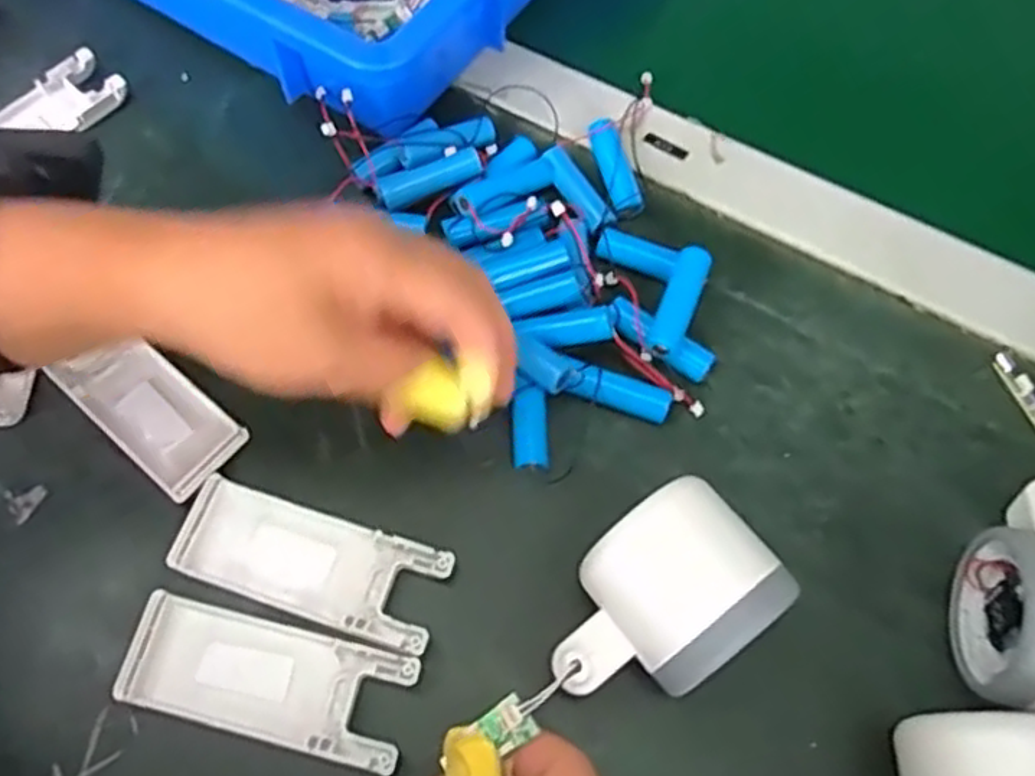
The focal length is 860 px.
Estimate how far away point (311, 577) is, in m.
0.332
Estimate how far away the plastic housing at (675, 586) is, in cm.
30.3
